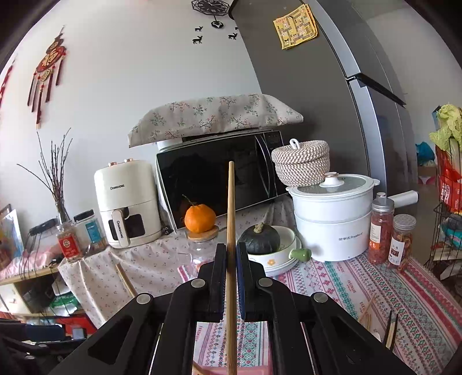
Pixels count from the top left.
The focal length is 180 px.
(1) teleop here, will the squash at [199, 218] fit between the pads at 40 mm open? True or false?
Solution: false
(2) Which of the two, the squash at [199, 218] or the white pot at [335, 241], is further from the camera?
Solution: the squash
